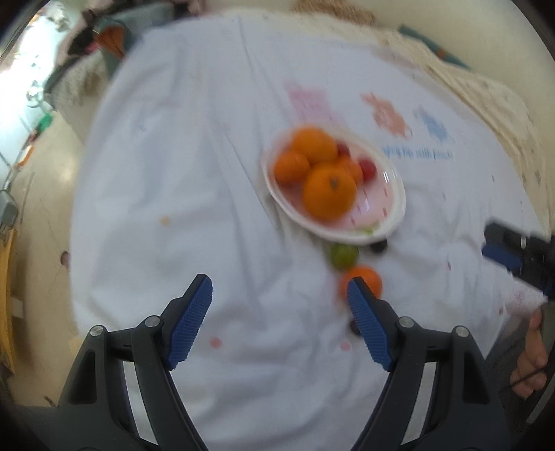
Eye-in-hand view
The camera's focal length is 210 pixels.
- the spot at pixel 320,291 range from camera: 8.1 inches.
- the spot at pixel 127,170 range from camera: 8.4 inches.
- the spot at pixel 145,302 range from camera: 6.3 inches.
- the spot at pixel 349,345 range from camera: 7.2 inches.
